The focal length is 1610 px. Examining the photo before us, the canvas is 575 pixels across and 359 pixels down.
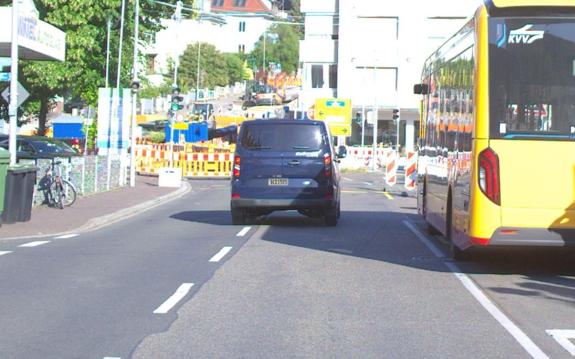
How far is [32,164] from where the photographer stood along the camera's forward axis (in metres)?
29.6

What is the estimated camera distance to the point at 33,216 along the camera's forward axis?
29.7 metres

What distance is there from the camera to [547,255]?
19.9 m

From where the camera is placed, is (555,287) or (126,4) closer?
(555,287)

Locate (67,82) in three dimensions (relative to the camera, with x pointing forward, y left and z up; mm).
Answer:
(60586, 8230, 3624)

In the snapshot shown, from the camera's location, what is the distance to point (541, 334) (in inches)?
527

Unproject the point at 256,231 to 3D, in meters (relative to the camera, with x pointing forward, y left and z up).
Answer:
(27.82, 0.54, -0.88)

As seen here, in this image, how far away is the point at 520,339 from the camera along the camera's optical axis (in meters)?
12.9

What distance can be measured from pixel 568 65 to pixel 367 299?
3862mm

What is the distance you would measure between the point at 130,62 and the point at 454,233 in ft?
132

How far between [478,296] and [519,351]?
14.1 feet

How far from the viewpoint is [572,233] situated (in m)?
18.0

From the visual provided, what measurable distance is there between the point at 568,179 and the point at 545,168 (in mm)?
291

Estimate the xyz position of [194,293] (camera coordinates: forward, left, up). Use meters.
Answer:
(16.66, 0.95, -1.17)

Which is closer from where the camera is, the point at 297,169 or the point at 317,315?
the point at 317,315

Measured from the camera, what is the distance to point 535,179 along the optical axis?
1826cm

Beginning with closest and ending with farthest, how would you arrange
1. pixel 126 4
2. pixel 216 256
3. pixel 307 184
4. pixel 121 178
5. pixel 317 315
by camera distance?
pixel 317 315, pixel 216 256, pixel 307 184, pixel 121 178, pixel 126 4

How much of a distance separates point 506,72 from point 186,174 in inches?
1370

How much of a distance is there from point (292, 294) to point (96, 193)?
81.5 ft

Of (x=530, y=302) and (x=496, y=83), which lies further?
(x=496, y=83)

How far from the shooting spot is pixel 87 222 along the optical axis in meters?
30.3

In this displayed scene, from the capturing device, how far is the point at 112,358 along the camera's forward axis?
38.6ft

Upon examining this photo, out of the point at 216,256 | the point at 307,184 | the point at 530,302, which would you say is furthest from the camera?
the point at 307,184
